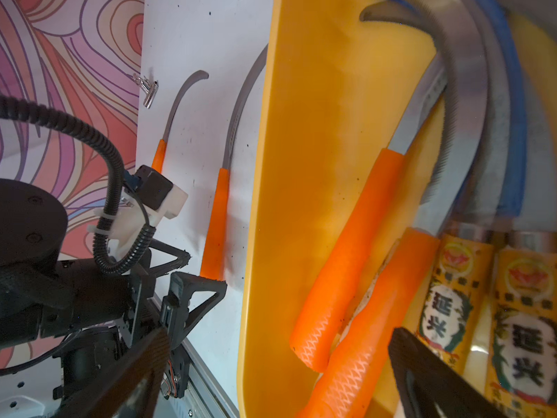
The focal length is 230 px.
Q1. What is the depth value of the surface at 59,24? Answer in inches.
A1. 19.1in

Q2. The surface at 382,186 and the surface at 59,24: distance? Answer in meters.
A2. 0.706m

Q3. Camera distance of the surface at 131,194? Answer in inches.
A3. 8.5in

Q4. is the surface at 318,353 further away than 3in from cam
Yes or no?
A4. Yes

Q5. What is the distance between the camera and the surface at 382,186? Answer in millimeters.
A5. 146mm

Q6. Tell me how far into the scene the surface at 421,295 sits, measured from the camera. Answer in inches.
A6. 5.2in

